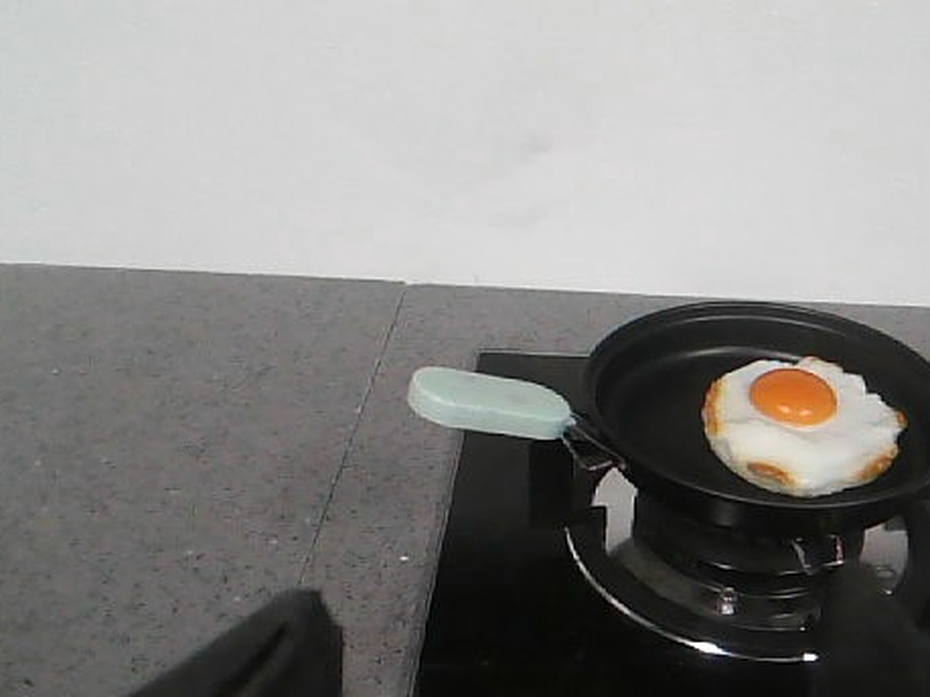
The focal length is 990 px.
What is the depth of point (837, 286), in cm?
71.8
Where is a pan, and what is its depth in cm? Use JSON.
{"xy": [649, 373], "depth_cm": 48.1}
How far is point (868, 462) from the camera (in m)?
0.426
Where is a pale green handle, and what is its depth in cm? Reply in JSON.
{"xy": [460, 400], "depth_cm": 36.9}
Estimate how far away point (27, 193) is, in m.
0.669
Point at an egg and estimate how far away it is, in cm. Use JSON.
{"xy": [797, 426], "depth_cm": 43.9}
